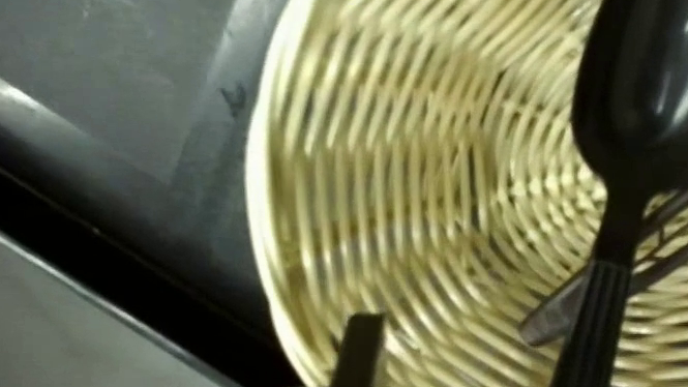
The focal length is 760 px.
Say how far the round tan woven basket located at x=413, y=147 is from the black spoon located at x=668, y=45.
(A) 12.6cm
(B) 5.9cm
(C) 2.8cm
B
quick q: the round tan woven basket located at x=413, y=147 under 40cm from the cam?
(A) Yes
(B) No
A
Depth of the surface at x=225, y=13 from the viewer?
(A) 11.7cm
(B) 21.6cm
B
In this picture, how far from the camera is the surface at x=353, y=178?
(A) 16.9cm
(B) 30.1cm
A
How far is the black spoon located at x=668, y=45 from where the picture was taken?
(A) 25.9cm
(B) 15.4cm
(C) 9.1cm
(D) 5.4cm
B
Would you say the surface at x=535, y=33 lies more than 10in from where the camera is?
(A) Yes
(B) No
B
